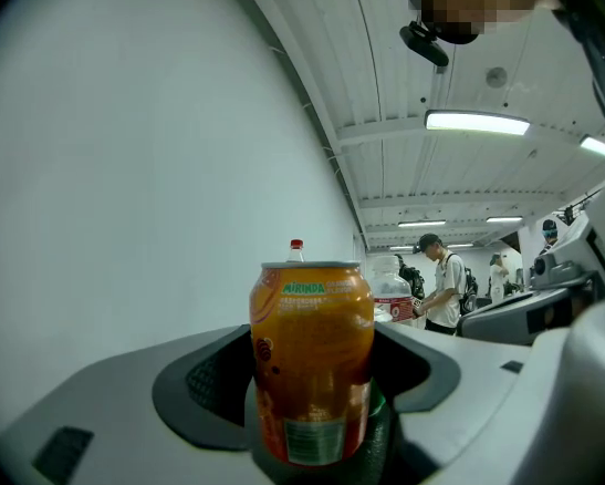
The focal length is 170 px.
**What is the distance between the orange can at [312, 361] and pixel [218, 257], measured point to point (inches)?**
My estimate is 22 in.

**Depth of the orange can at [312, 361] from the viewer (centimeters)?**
Close to 5 cm.

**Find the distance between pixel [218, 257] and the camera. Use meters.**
Maybe 0.53 m.

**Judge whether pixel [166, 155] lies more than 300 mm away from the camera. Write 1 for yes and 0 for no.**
1

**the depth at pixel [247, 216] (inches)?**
Around 26 in.

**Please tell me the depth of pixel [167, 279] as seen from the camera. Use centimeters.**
It's about 36 cm away.

